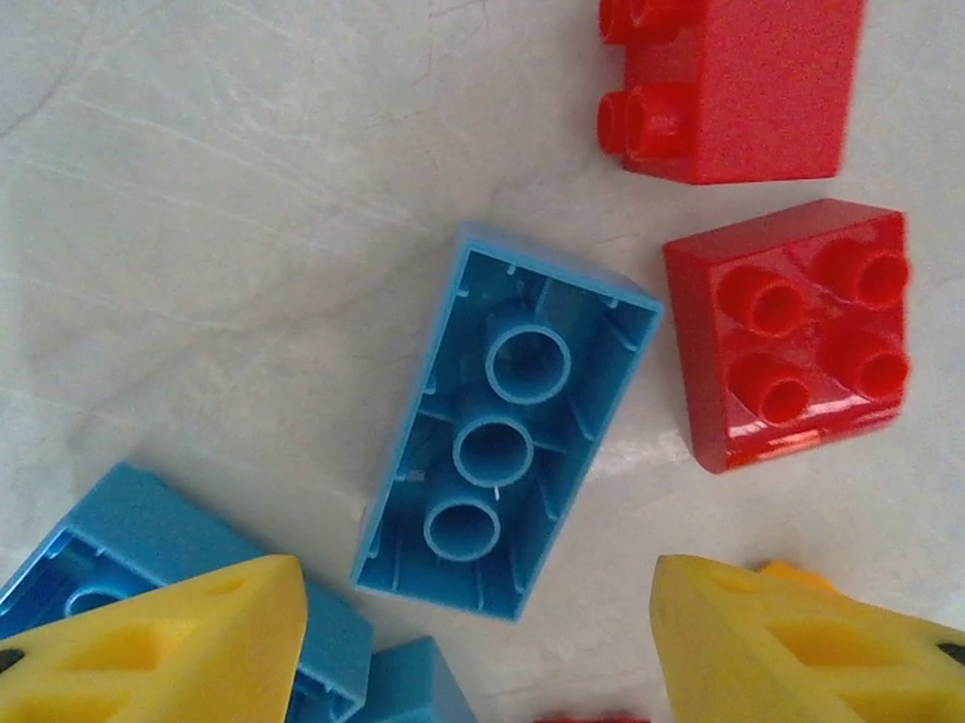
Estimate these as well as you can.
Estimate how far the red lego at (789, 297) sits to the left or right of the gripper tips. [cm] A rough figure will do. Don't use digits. five centimetres right
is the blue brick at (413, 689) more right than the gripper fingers nope
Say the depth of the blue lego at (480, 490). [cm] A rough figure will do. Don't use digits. ten centimetres
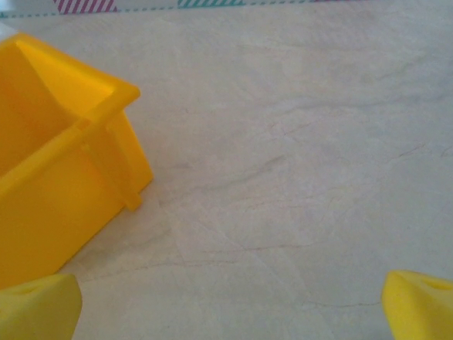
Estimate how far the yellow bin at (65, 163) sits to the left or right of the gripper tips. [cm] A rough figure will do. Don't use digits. eight centimetres left
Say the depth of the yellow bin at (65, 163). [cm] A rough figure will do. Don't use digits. fifteen centimetres
